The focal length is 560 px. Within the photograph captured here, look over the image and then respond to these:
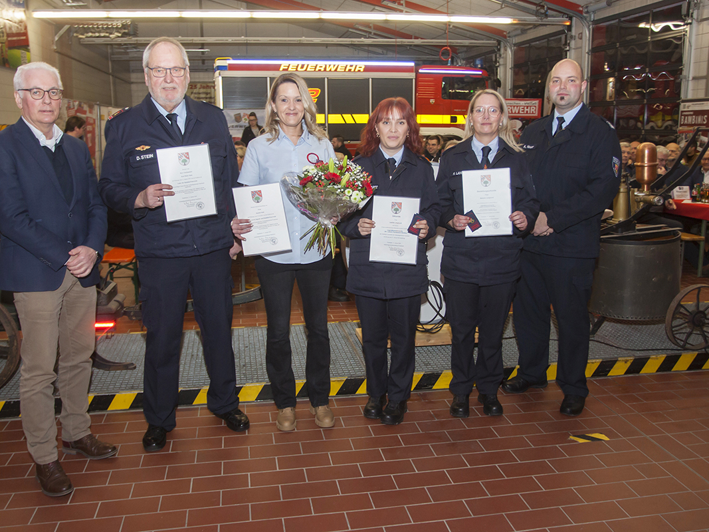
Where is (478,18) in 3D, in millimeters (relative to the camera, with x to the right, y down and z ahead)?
(2844, -5688, 12954)

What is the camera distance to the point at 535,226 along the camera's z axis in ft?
11.5

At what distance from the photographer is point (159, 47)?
2.83 m

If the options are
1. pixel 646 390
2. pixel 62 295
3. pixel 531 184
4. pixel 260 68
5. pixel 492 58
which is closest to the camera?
pixel 62 295

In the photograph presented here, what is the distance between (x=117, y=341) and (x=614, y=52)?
44.8 feet

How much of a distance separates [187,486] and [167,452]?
0.40m

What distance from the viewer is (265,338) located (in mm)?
4854

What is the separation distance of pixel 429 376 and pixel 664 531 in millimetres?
1769

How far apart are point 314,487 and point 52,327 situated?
1.53 m

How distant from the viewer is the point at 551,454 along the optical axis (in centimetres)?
314

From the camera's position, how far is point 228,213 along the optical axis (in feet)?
10.3

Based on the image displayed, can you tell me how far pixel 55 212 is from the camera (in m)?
2.73

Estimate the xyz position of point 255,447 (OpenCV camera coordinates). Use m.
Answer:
(-0.57, 1.04, 3.19)

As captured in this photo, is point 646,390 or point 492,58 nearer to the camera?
point 646,390

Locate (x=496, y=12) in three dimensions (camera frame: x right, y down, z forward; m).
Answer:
(4.18, -7.48, 16.64)

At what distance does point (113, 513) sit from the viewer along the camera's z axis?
102 inches

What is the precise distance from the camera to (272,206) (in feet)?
9.91

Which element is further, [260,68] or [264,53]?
[264,53]

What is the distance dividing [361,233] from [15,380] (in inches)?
108

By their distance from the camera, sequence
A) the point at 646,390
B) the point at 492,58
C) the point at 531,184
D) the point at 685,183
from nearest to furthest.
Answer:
the point at 531,184 → the point at 646,390 → the point at 685,183 → the point at 492,58

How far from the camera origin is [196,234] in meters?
2.97

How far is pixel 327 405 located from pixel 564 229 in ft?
6.01

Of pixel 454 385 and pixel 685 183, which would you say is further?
pixel 685 183
